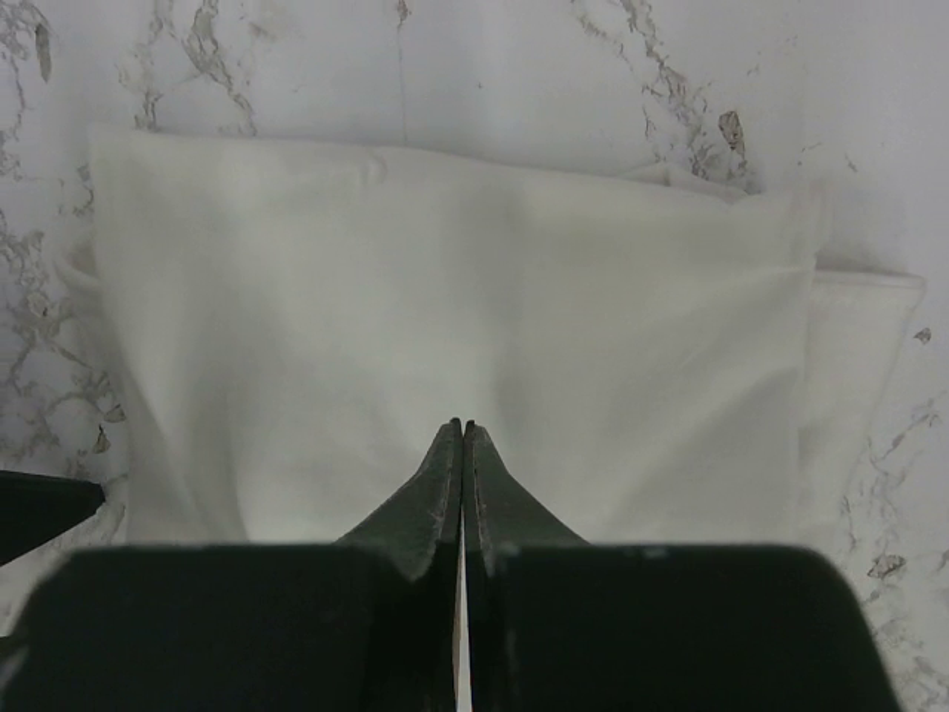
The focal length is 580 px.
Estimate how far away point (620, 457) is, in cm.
19.1
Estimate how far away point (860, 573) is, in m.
0.204
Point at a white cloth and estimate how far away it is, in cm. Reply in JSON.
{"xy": [315, 303], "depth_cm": 19.0}
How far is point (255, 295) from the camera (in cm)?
18.9
